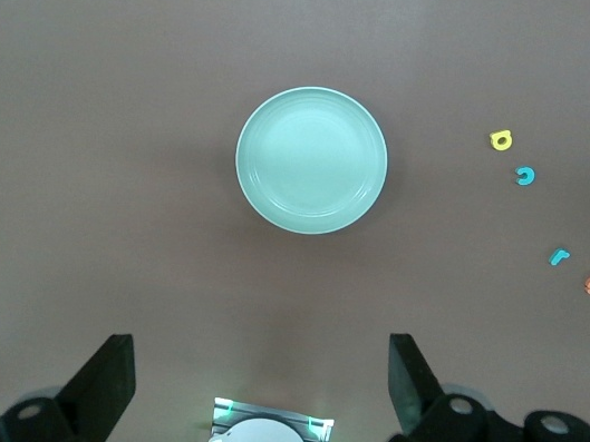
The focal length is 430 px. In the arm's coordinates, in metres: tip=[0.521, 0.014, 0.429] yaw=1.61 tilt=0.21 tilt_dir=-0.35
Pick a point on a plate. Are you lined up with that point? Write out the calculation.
Plate: pixel (312, 155)
Spot straight below the gripper: (308, 134)
Gap right in the image ≈ 0.006 m
Gap up in the image ≈ -0.027 m
Image right, in the arm's axes = (cos(yaw), sin(yaw)) = (cos(1.61), sin(1.61)) = (-0.039, 0.999)
Image up, in the arm's axes = (-sin(yaw), cos(yaw)) = (-0.999, -0.039)
Move = gap right × image right + gap up × image up = 0.006 × (-0.039, 0.999) + (-0.027) × (-0.999, -0.039) = (0.027, 0.007) m
Target = tip + move = (0.521, 0.014) + (0.027, 0.007) = (0.548, 0.021) m
Length of the move = √(0.027² + 0.007²) = 0.028 m
Lined up (within 0.02 m)? 0.028 ≥ 0.02, so no
